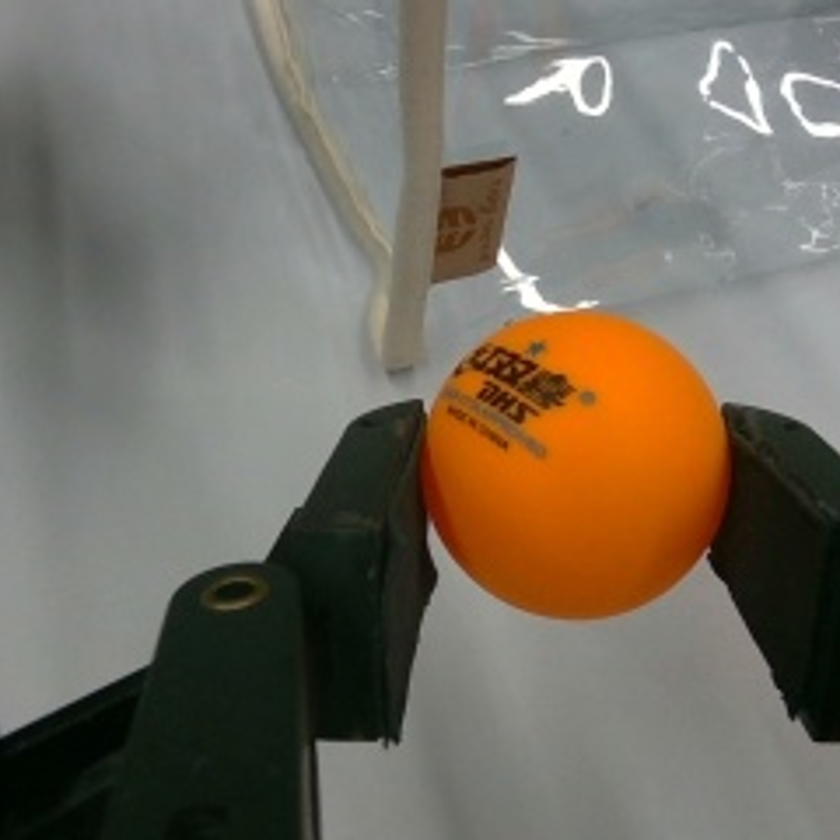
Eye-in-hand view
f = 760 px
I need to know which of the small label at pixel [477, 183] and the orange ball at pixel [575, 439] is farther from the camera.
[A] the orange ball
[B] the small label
[B] the small label
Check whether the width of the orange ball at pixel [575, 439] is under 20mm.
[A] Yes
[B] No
[B] No
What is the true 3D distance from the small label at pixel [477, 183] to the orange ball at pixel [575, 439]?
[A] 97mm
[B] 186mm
[A] 97mm
